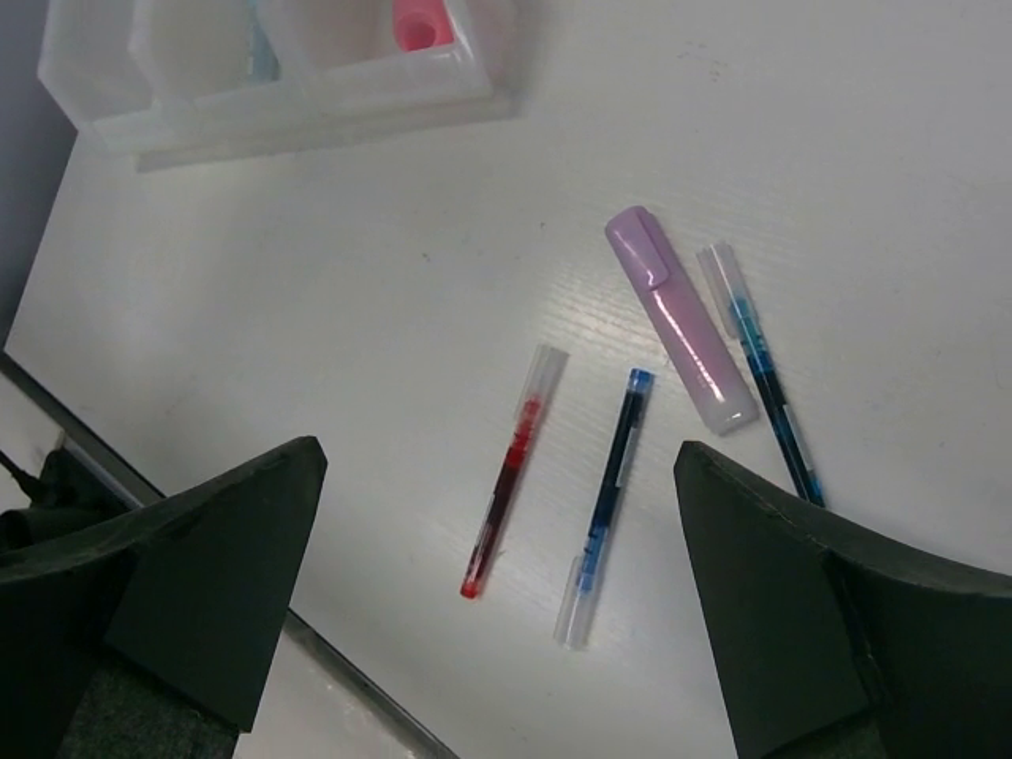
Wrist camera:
- how long the lilac highlighter at (693, 343) is? (Unit: millimetres)
- 116 mm
- For a two-finger grasp, how wide is the lilac highlighter at (693, 343)? (Unit: millimetres)
- 24 mm
- Checking: how far is the pink marker at (422, 27) from my camera right now? (Unit: millimetres)
- 348 mm
- Not the pixel distance, the real one: how far is the lilac highlighter at (693, 343) from the red pen at (549, 359)? (Unit: millimetres)
- 77 mm
